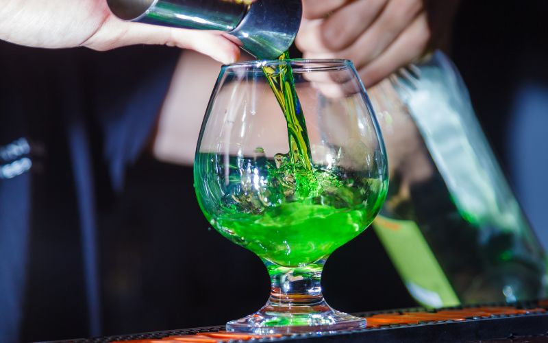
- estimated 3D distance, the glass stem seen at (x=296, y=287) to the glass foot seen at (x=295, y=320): 0.8 inches.
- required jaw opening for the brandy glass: 3.5 inches.
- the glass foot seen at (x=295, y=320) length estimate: 2.5 inches.
